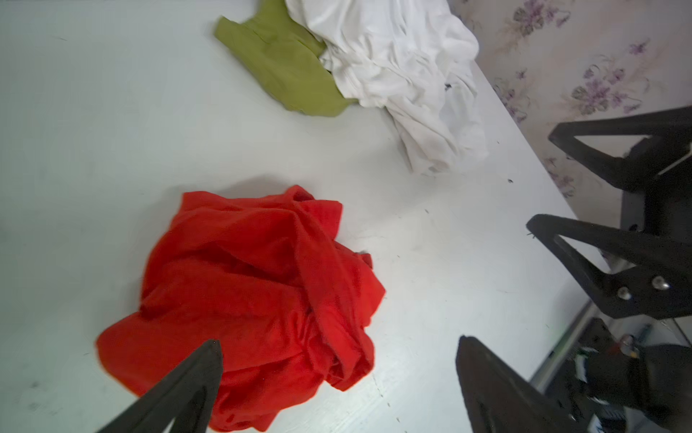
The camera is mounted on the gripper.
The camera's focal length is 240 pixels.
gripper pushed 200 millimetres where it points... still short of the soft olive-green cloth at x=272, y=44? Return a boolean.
true
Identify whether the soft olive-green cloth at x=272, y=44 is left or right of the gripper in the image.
left
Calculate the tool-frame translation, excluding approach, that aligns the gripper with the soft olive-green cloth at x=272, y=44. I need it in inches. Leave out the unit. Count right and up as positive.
(-4, 5)
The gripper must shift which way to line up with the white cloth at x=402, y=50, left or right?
right
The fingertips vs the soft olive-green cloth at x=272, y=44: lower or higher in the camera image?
lower
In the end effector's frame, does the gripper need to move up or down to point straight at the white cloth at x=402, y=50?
up
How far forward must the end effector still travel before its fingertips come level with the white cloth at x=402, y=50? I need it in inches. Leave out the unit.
15
